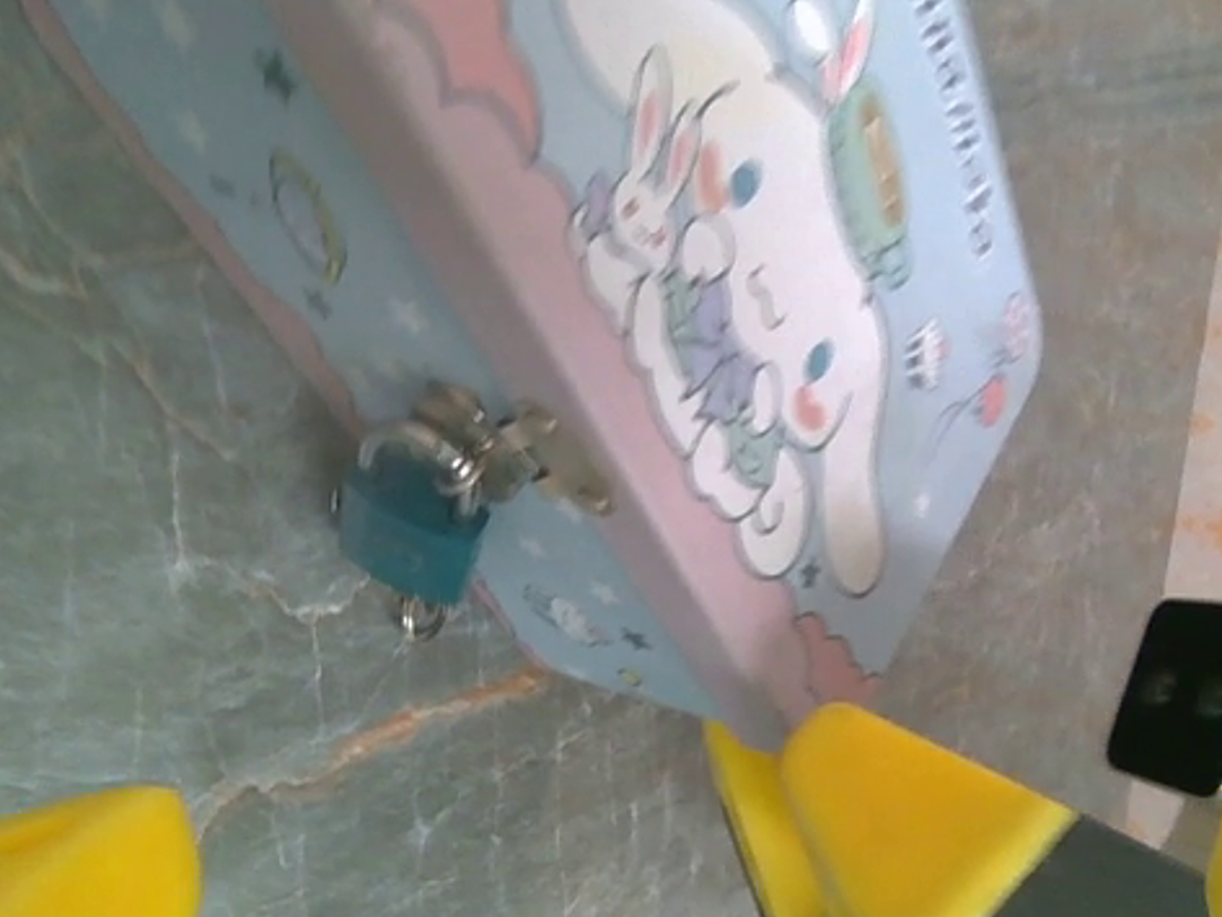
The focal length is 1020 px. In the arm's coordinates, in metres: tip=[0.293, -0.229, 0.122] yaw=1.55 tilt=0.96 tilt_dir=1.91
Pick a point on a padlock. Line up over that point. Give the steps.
Padlock: pixel (420, 519)
Spot straight below the gripper: (138, 619)
Error right in the image ≈ 0.029 m
Error up in the image ≈ 0.016 m
Image right, in the arm's axes = (cos(yaw), sin(yaw)) = (cos(1.55), sin(1.55)) = (0.021, 1.000)
Image up, in the arm's axes = (-sin(yaw), cos(yaw)) = (-1.000, 0.021)
Move = error right · image right + error up · image up = 0.029 · (0.021, 1.000) + 0.016 · (-1.000, 0.021) = (-0.015, 0.029) m
New position = tip + move = (0.293, -0.229) + (-0.015, 0.029) = (0.278, -0.200) m
Distance to move = √((-0.015)² + 0.029²) = 0.033 m
Lined up before moving (within 0.02 m)? 0.033 ≥ 0.02, so no
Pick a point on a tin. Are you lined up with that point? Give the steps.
Tin: pixel (728, 151)
Spot straight below the gripper: (138, 619)
Error right in the image ≈ 0.057 m
Error up in the image ≈ 0.070 m
Image right, in the arm's axes = (cos(yaw), sin(yaw)) = (cos(1.55), sin(1.55)) = (0.021, 1.000)
Image up, in the arm's axes = (-sin(yaw), cos(yaw)) = (-1.000, 0.021)
Move = error right · image right + error up · image up = 0.057 · (0.021, 1.000) + 0.070 · (-1.000, 0.021) = (-0.069, 0.058) m
New position = tip + move = (0.293, -0.229) + (-0.069, 0.058) = (0.224, -0.171) m
Distance to move = √((-0.069)² + 0.058²) = 0.090 m
Lined up (within 0.02 m)? 0.090 ≥ 0.02, so no
